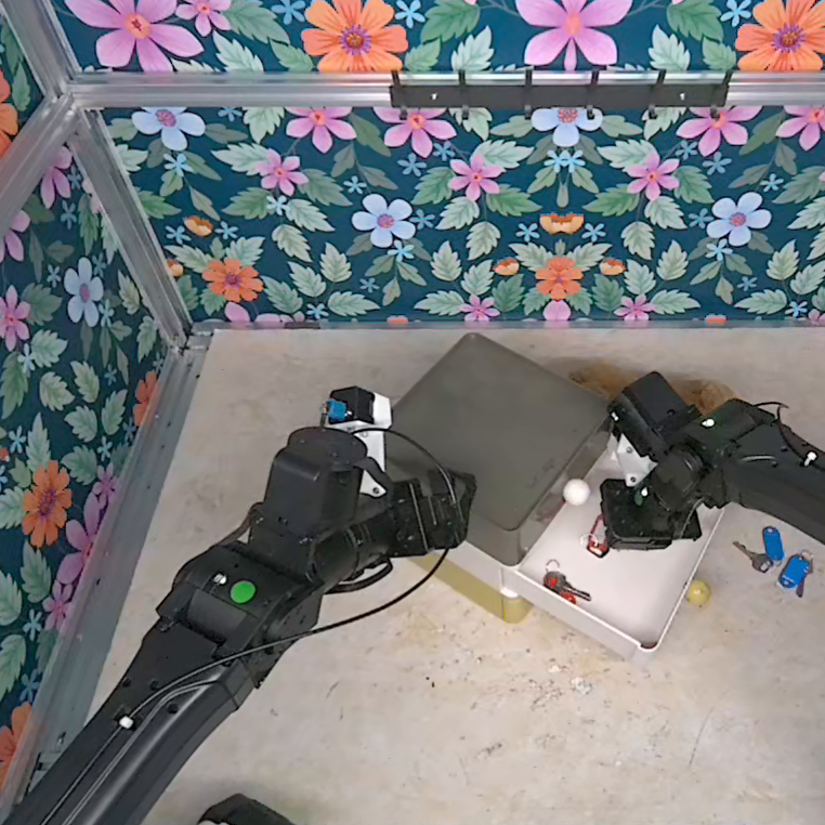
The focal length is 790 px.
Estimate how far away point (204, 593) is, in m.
0.511
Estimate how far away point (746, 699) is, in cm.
87.4
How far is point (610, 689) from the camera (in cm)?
88.1
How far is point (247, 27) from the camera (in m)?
0.908
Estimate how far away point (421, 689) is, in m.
0.881
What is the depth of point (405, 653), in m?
0.909
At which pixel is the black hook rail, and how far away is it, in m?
(526, 93), 0.942 m
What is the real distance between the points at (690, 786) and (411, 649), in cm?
33.4
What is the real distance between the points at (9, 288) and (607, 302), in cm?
79.7
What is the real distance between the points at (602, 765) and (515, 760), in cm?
9.1
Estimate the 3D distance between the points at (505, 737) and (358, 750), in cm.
15.5
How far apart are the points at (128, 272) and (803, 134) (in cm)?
95.3
